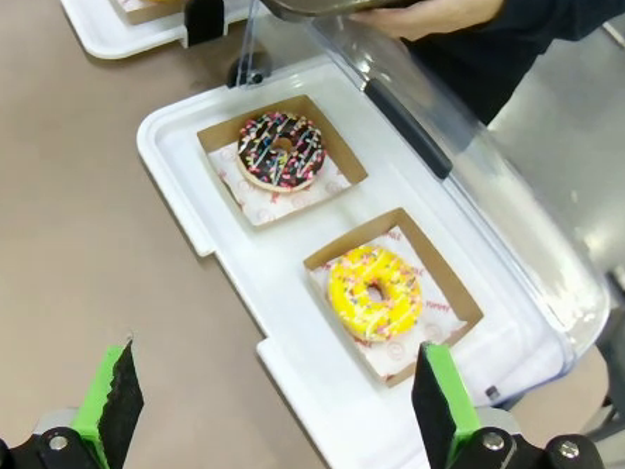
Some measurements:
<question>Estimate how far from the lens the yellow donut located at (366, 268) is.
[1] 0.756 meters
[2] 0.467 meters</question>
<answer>[2] 0.467 meters</answer>
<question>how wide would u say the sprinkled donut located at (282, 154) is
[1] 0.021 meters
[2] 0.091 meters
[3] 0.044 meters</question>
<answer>[2] 0.091 meters</answer>
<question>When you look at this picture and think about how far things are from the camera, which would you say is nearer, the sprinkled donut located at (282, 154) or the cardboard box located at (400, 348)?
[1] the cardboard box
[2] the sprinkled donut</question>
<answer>[1] the cardboard box</answer>
